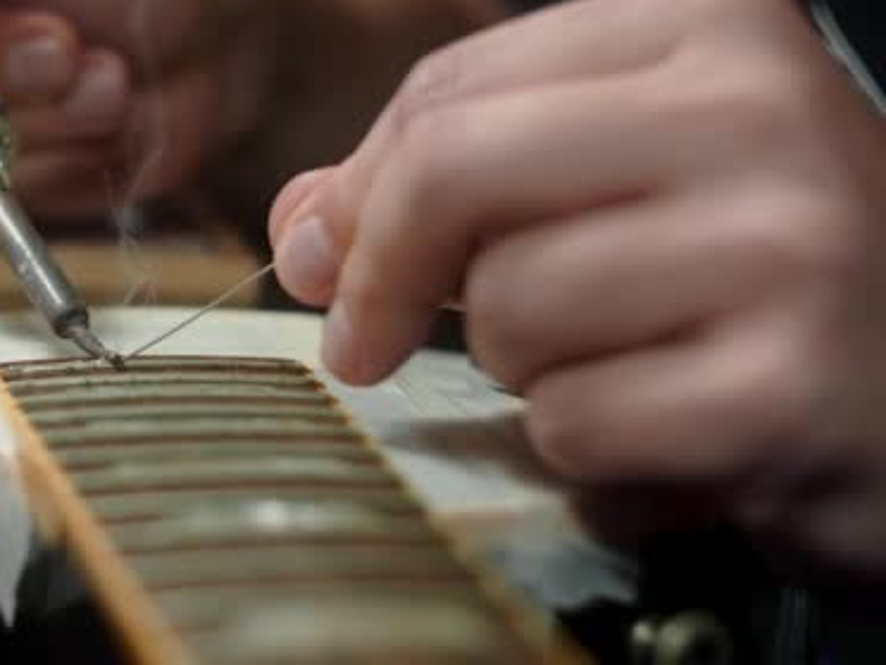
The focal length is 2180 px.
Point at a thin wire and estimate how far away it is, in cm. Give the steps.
Position in the image: (203, 311)
Edges: (127, 358), (275, 263)
Apparent span = √((275 - 127)² + (358 - 263)²) = 176 px
True span ≈ 2.9 cm
Distance = focal length × true span / apparent span = 2180 × 2.9 / 176 = 35.9 cm
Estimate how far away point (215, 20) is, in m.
0.531
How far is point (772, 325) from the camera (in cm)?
26.6
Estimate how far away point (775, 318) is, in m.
0.266
